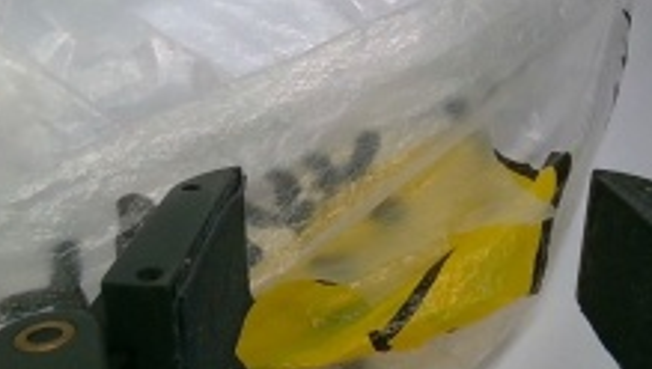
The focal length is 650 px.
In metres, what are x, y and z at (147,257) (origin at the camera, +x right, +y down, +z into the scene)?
(-0.021, 0.009, 0.077)

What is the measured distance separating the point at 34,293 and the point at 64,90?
5.2 centimetres

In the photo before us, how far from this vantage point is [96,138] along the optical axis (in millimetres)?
153

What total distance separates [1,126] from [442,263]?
102 mm

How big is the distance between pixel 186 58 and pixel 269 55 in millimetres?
39

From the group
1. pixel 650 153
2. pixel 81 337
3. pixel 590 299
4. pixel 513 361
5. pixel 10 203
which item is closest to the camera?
pixel 81 337

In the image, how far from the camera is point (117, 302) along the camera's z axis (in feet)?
0.23

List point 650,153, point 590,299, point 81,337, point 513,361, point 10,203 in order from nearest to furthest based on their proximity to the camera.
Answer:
point 81,337, point 590,299, point 10,203, point 513,361, point 650,153

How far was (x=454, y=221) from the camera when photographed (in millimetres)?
148

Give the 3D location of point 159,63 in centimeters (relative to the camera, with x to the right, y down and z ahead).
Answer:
(-4.3, -3.1, 17.2)

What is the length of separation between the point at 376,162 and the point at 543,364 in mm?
77

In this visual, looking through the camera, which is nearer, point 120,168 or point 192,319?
point 192,319

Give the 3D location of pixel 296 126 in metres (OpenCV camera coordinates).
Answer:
(-0.006, -0.013, 0.144)

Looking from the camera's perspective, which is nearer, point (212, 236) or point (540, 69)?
point (212, 236)

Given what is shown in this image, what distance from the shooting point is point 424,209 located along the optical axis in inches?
6.06

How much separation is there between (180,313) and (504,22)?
0.442ft

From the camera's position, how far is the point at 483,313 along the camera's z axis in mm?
142

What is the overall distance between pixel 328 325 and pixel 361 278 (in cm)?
1.2

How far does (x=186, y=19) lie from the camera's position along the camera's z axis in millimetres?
207

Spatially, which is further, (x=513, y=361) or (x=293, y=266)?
(x=513, y=361)

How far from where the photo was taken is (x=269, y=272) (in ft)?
0.44

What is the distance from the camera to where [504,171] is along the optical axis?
0.545 ft

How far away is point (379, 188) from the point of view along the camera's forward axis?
0.501 ft
